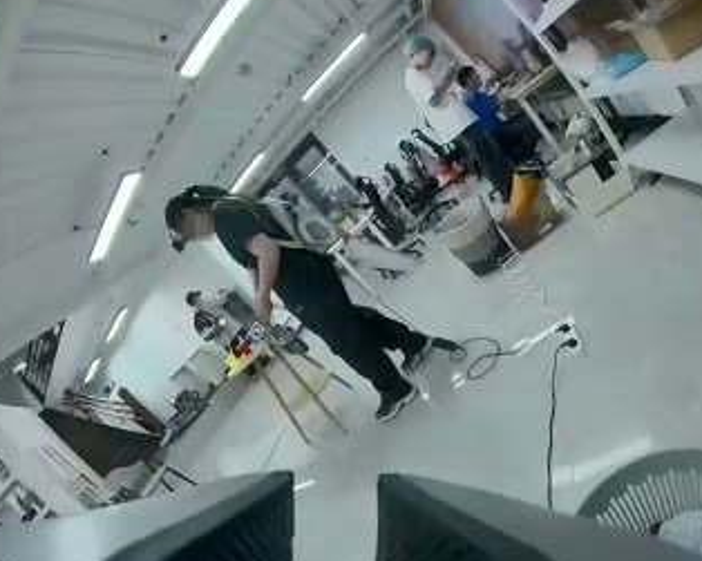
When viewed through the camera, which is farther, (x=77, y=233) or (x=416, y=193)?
(x=416, y=193)

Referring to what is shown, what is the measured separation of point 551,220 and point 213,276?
4.112 m

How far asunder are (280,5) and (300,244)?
300.2 centimetres

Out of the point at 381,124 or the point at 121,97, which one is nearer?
the point at 121,97

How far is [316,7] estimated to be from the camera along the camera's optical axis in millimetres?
3375

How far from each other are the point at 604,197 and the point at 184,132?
3712 millimetres

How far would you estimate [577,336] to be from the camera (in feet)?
3.774

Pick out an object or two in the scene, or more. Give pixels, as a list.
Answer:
- basket (662, 486)

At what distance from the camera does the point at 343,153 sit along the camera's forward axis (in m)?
5.148

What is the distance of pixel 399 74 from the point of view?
5053mm

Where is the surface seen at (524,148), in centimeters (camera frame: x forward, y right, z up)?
(290.9, 161.6, 125.2)

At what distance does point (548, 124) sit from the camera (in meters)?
3.870

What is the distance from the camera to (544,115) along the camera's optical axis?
12.776 feet

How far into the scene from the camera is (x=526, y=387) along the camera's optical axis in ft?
3.903

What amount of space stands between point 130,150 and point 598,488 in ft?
13.028

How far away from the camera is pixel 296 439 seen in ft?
7.520

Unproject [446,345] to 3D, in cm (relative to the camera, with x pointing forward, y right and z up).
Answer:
(184.8, 54.1, -36.2)

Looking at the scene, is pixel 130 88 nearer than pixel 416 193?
Yes
